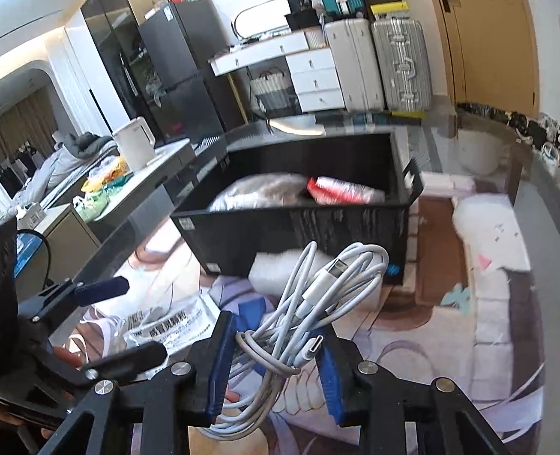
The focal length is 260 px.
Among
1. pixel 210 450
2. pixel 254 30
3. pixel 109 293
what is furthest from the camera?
pixel 254 30

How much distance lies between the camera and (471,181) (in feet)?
0.814

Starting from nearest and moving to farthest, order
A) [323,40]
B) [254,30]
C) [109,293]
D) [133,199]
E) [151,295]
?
[109,293], [151,295], [133,199], [323,40], [254,30]

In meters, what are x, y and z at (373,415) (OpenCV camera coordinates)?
(0.025, 0.048, 0.052)

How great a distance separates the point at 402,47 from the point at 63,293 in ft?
6.276

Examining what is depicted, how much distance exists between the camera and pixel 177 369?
0.070 meters

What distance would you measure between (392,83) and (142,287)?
1.857m

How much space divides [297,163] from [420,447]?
0.240 metres

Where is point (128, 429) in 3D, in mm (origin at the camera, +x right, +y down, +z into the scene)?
(-48, 62, 54)

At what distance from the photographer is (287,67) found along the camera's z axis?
181.3cm

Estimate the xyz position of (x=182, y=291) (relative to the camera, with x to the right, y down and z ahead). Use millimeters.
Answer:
(-94, 60, 236)

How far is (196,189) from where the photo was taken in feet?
0.758

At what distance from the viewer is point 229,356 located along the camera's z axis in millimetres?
95

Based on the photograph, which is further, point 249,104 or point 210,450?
point 249,104

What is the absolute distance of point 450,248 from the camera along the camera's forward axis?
18.9 cm

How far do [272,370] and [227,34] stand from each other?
2.700 m

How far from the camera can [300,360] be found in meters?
0.100

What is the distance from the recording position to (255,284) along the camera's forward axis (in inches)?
6.93

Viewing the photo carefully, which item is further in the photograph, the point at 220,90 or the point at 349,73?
the point at 220,90

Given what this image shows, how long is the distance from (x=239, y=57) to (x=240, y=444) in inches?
87.46

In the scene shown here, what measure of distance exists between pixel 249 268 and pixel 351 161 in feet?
0.434

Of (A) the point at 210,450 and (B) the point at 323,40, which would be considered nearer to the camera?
(A) the point at 210,450

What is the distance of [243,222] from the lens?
17.9 cm
